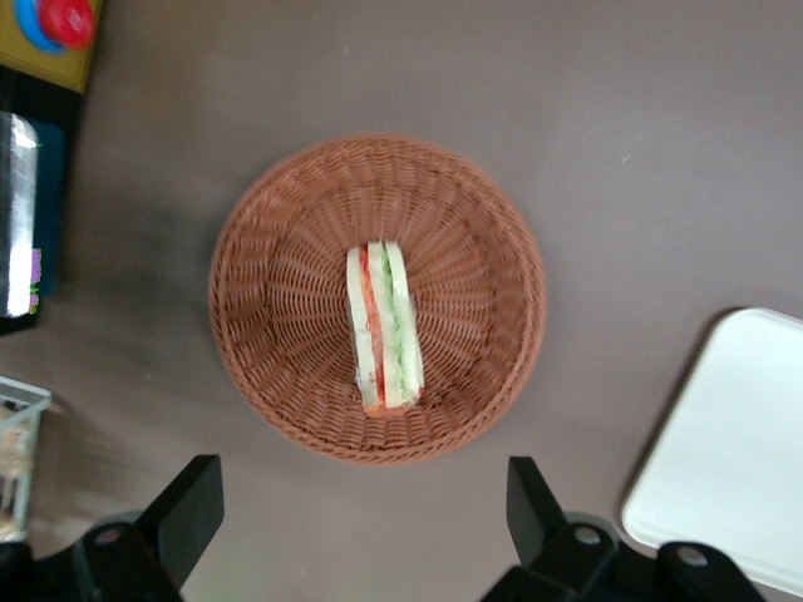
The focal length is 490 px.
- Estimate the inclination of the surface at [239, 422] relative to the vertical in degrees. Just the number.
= 90
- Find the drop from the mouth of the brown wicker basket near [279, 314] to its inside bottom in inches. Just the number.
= 1.7
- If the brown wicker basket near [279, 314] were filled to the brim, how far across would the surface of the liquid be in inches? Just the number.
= 10.8
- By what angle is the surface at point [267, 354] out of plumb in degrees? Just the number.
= 35
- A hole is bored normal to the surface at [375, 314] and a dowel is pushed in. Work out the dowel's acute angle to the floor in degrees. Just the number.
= 52
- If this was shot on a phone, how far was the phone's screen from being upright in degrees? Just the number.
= 77
